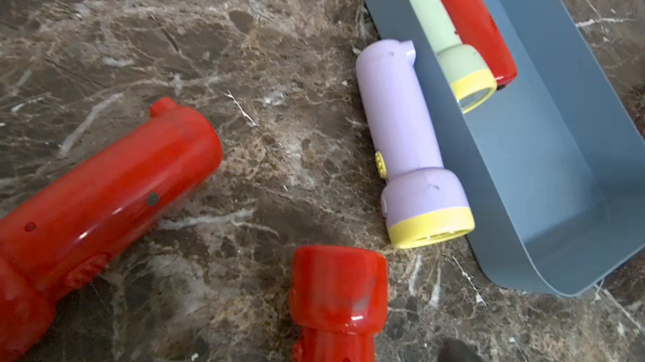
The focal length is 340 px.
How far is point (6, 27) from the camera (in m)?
0.172
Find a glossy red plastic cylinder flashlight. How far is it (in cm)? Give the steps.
Position in the image: (339, 299)
Edge pixels: (293, 359), (374, 360)
Size in pixels = sqrt((374 - 293)**2 + (360 - 359)**2) = 81 px
True size ~ 3.5 cm
Distance from the camera = focal length * true size / size in pixels = 340 * 3.5 / 81 = 14.7 cm
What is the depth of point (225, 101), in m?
0.203
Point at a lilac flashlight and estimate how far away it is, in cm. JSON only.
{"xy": [428, 216], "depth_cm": 17.7}
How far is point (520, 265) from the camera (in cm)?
19.6
